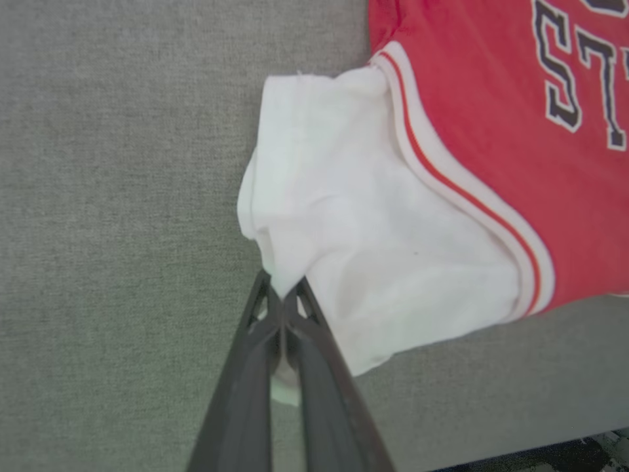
### At what distance from the camera does the spot at (202,328) appear? [centimetres] Reply in plain English.
Its depth is about 12.3cm.

### At what distance from the camera does the spot at (529,354) appear? [centimetres] Reply in plain English.
Its depth is about 15.9cm.

### At what distance from the camera does the spot at (515,46) appear? [centimetres] Reply in plain English.
Its depth is about 15.7cm.

